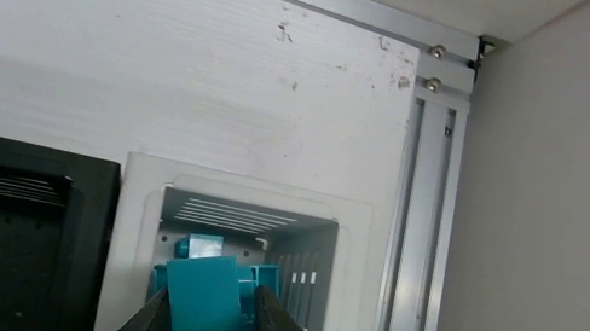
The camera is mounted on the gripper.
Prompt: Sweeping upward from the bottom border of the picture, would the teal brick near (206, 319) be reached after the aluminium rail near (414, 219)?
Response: No.

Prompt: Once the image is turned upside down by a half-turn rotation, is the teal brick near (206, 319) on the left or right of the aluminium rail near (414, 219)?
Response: Right.

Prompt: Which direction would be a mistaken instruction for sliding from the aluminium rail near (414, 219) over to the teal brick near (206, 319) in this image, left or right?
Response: Right.

